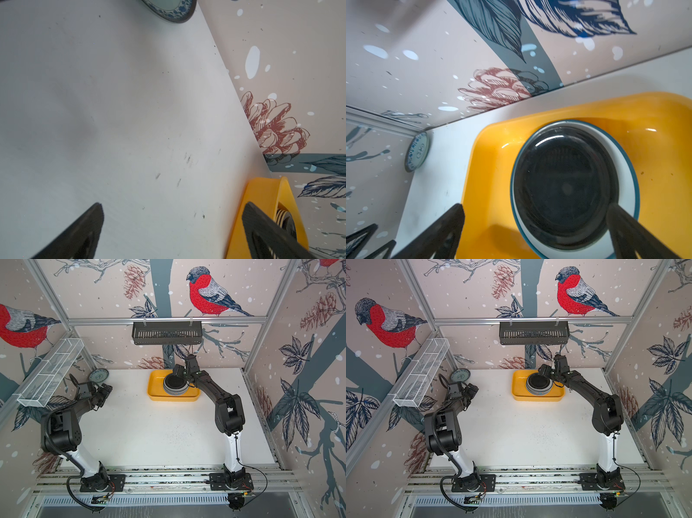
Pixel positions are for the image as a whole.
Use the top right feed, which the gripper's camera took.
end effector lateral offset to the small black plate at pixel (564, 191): Right by 4.4 cm
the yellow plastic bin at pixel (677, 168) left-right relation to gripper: Right
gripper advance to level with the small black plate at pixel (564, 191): 8.9 cm
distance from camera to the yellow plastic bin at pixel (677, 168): 19.1 cm
